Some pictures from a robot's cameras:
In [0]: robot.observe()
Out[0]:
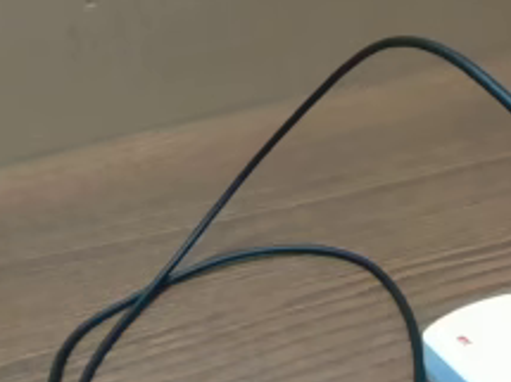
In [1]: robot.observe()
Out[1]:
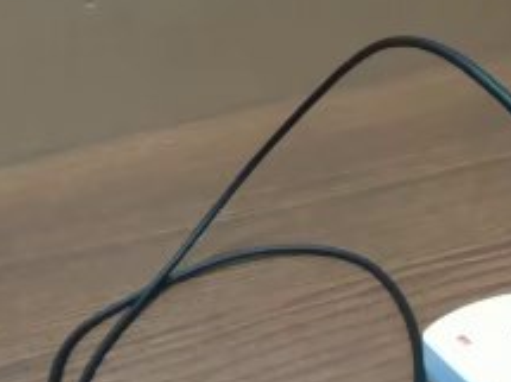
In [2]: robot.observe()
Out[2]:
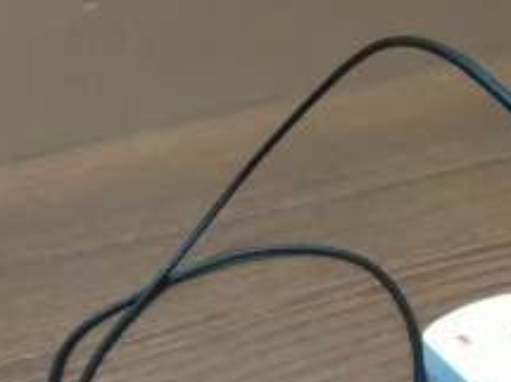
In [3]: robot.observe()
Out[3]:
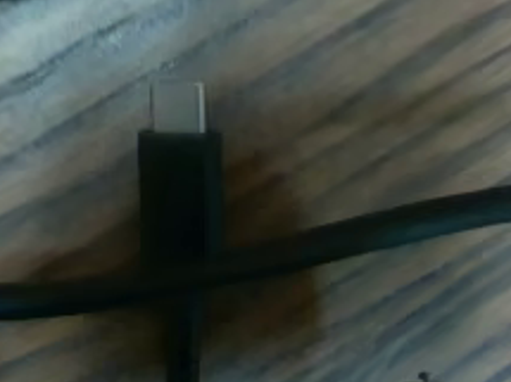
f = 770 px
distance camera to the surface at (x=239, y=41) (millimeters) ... 117
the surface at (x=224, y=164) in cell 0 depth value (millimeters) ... 562
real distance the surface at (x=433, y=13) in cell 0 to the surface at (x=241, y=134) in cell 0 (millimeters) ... 194
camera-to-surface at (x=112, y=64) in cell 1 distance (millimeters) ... 607
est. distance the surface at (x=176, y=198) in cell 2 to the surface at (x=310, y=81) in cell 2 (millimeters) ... 183
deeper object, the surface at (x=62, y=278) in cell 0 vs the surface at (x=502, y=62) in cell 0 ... surface at (x=502, y=62) in cell 0
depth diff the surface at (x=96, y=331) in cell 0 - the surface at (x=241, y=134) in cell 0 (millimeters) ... -185
